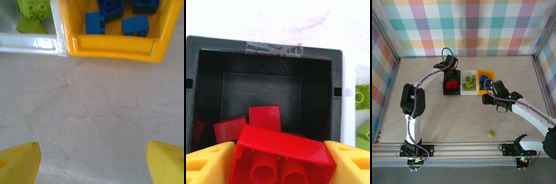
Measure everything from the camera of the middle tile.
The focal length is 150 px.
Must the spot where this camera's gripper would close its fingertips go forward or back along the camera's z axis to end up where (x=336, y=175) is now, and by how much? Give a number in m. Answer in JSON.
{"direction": "back", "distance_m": 0.019}

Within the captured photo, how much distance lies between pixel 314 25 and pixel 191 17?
0.518 feet

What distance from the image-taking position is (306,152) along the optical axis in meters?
0.07

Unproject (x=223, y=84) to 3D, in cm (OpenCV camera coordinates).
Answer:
(-6.6, -1.0, 18.2)

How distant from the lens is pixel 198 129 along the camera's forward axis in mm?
115

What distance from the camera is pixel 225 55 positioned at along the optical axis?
4.59 inches

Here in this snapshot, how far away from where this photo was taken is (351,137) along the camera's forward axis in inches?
4.71

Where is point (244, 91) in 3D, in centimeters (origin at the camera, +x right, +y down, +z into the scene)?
(-4.1, -0.1, 18.5)

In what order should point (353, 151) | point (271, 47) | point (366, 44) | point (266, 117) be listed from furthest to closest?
point (366, 44) → point (266, 117) → point (271, 47) → point (353, 151)

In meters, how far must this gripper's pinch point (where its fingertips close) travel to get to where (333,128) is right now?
0.05

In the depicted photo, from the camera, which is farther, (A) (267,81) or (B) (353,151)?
(A) (267,81)

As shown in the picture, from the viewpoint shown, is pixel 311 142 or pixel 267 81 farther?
pixel 267 81

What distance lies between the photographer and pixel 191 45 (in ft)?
0.35

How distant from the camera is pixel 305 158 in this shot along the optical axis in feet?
0.23

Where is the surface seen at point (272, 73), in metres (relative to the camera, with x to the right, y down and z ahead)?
(-0.007, -0.022, 0.179)

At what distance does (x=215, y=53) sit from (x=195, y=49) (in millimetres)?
13

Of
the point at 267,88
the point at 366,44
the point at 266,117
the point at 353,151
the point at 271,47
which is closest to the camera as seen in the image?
the point at 353,151

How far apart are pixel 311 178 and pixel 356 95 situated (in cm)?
14.1

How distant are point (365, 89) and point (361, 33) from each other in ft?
0.28

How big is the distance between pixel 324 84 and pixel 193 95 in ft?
0.34

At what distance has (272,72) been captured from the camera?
0.570 feet

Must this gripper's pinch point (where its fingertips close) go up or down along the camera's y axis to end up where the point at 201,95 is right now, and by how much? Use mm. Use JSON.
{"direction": "up", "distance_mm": 32}

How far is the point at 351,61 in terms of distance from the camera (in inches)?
4.88

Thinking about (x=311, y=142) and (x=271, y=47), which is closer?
(x=311, y=142)

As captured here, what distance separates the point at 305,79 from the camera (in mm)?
182

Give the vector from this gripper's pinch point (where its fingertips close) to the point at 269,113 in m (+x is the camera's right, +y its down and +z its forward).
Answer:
(-0.010, -0.013, 0.062)

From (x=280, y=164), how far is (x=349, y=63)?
0.316ft
